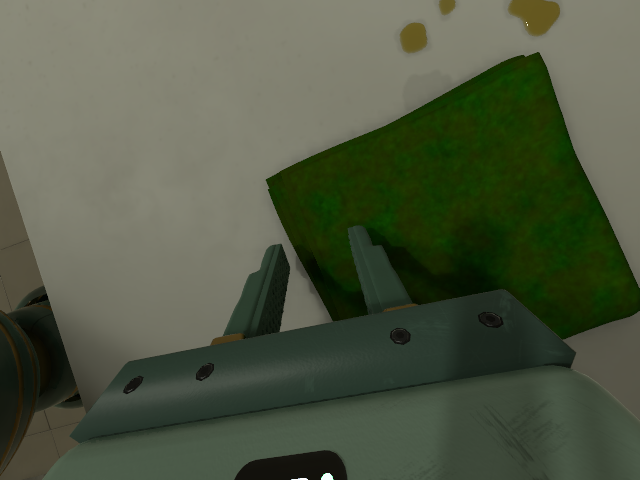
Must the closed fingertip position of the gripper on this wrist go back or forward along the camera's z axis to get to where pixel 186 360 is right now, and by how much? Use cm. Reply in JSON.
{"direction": "back", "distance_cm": 8.7}

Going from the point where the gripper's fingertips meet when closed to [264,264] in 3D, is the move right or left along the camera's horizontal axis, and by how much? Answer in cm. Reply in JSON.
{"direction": "left", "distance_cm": 3.0}

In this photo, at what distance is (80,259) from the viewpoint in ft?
0.644

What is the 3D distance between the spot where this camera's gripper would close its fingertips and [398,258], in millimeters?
58

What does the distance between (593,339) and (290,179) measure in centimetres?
23.8

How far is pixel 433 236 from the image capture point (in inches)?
6.34

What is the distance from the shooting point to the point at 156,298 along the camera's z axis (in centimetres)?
19.1

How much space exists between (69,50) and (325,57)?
0.692 ft

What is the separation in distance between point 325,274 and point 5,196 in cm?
179.8

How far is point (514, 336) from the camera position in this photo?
0.161 feet

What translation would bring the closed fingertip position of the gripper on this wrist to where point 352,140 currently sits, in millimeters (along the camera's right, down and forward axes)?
(24, -75, 10)

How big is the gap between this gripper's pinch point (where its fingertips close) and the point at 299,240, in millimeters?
23

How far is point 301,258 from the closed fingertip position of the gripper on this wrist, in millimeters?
25

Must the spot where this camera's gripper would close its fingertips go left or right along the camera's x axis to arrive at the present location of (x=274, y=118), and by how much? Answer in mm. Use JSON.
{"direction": "left", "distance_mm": 33}

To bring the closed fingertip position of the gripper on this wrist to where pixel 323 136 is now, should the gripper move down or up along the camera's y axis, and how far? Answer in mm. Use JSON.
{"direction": "up", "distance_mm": 83}

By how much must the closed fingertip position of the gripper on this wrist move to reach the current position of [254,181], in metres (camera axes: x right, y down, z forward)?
(-0.049, -0.051, 0.027)

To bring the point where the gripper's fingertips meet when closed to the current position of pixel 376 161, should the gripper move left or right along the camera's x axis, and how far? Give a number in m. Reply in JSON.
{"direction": "right", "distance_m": 0.041}

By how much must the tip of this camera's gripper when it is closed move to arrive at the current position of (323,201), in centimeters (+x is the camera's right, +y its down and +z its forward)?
(0.4, -3.3, 1.5)

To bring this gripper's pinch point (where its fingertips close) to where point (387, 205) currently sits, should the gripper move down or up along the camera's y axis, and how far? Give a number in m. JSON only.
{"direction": "up", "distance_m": 0.030}

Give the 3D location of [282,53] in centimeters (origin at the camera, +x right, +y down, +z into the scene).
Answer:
(-2.8, -14.0, 17.5)
